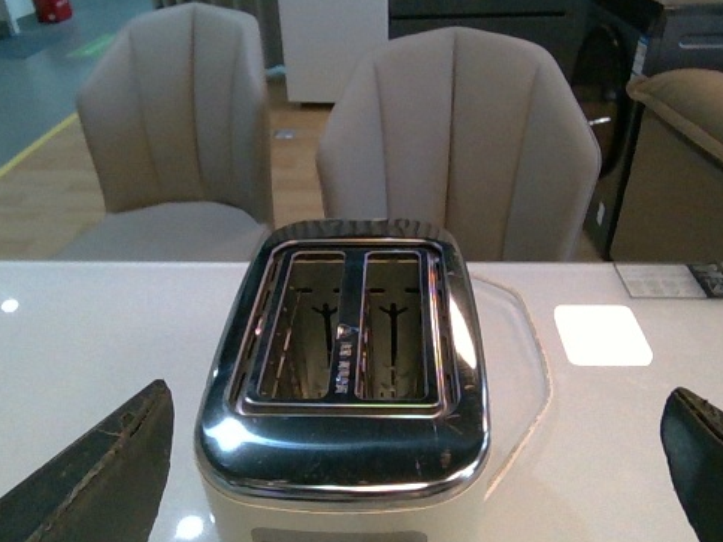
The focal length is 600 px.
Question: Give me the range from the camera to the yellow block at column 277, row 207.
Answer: Not found

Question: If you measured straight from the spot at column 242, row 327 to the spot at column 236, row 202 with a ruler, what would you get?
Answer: ~1.180 m

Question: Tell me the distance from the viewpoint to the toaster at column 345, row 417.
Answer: ~0.296 m

